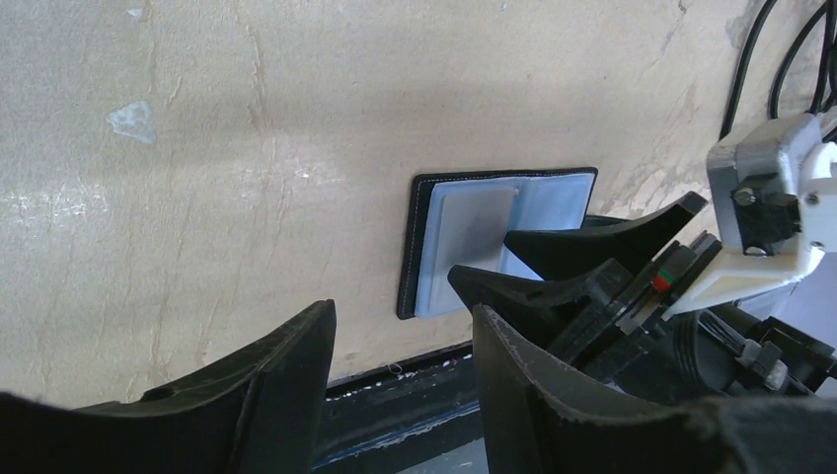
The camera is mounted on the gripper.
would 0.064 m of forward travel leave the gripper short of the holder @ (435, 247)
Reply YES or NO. YES.
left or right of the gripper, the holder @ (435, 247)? right
